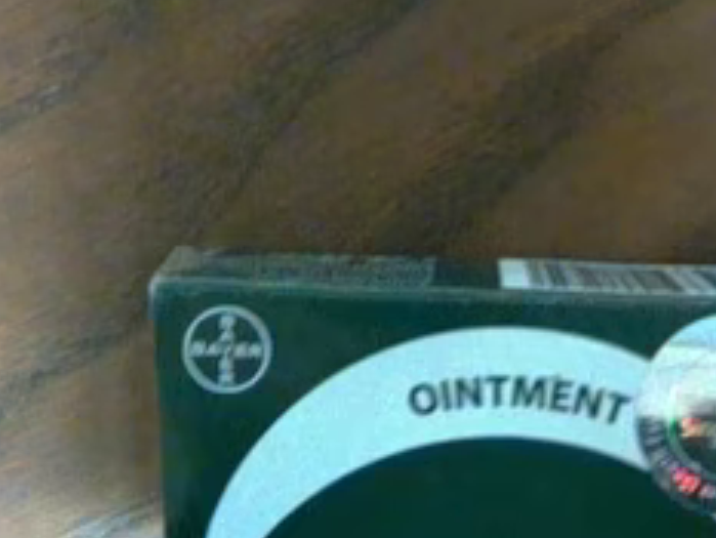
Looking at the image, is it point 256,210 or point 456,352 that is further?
point 256,210

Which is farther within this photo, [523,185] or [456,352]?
[523,185]

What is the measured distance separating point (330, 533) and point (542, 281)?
3.0 cm

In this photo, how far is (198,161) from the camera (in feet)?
0.372

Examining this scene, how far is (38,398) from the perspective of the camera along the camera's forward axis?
120mm

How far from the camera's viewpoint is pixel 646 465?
0.086 m

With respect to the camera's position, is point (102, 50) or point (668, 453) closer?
point (668, 453)

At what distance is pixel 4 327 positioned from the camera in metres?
0.119

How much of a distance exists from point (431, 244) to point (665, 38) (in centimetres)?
3.4

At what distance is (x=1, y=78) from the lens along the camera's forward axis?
11.5 centimetres

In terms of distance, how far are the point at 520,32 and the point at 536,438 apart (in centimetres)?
4.5

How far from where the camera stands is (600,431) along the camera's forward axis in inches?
3.40

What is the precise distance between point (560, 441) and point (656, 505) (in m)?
0.011

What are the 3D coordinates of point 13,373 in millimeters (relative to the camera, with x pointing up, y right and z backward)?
(-12, -38, -120)

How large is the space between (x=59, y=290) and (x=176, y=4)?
0.034 metres

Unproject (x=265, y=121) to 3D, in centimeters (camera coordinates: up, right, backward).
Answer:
(1.6, -0.9, -11.2)

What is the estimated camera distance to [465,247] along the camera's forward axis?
11.1 cm

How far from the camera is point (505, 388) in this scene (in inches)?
3.41

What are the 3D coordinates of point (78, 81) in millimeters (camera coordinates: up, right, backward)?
(20, -30, -114)

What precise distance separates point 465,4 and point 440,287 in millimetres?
36

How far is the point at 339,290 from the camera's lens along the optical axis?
0.288 feet
